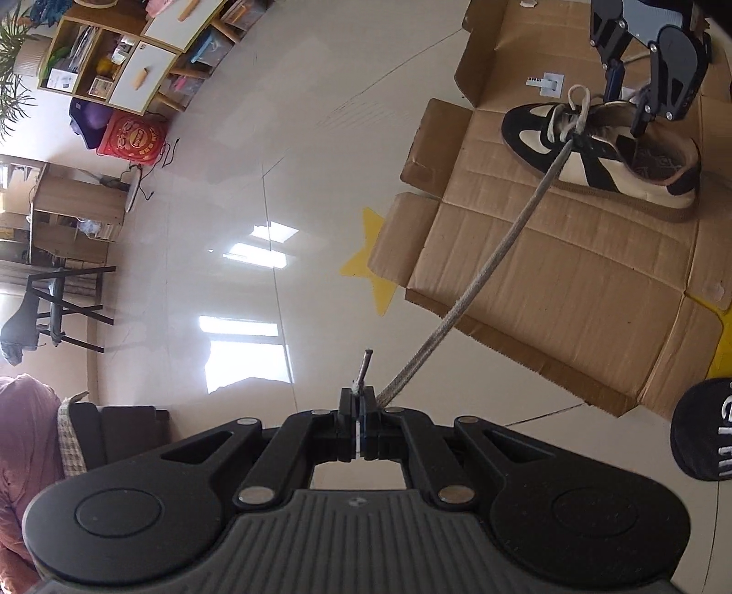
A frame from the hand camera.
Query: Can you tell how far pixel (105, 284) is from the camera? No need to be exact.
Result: 205 centimetres.
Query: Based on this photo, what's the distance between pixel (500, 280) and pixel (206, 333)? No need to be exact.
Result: 70 centimetres.
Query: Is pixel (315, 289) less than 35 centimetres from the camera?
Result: No.
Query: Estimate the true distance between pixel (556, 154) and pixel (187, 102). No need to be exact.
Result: 167 centimetres.
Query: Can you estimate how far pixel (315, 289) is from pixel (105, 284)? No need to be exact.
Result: 237 centimetres.
